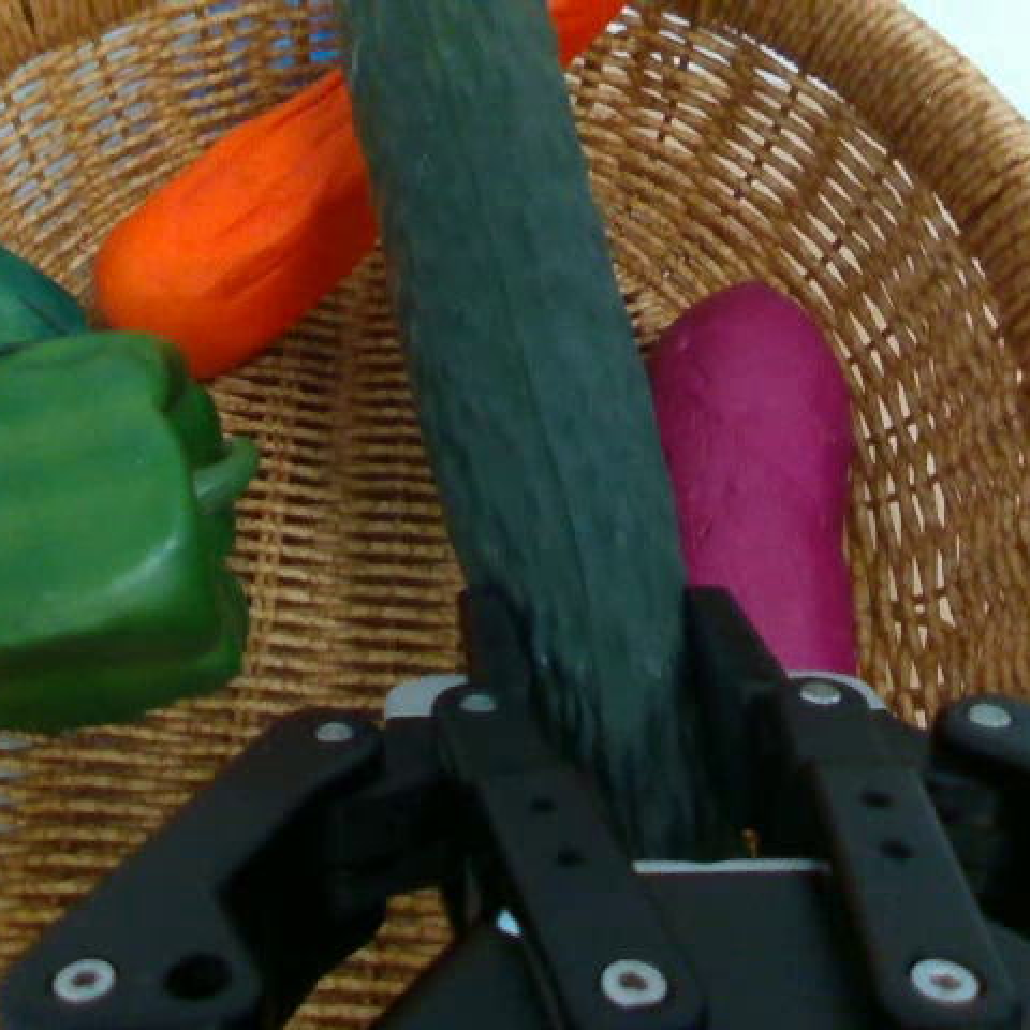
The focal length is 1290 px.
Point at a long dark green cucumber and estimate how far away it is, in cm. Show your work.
Location: (505, 365)
Edge pixels: (425, 446), (651, 398)
Apparent size = sqrt((651 - 425)^2 + (446 - 398)^2) = 231 px
True size: about 3.5 cm
Distance = focal length * true size / apparent size = 1290 * 3.5 / 231 = 19.5 cm
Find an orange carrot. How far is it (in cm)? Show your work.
Location: (247, 226)
Edge pixels: (193, 162), (312, 303)
Apparent size = sqrt((312 - 193)^2 + (303 - 162)^2) = 185 px
True size: about 4.0 cm
Distance = focal length * true size / apparent size = 1290 * 4.0 / 185 = 27.9 cm
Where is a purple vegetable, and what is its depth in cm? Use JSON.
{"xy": [762, 451], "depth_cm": 24.9}
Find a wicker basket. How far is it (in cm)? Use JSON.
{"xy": [346, 582], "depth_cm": 29.0}
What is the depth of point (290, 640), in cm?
28.4
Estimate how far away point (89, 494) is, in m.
0.240
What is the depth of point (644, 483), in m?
0.186
